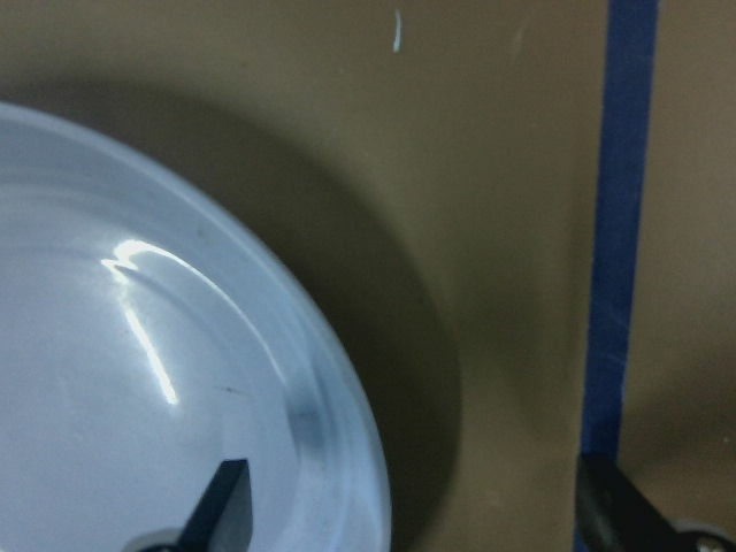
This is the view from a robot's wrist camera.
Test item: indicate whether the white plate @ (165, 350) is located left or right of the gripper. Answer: From what I can see, left.
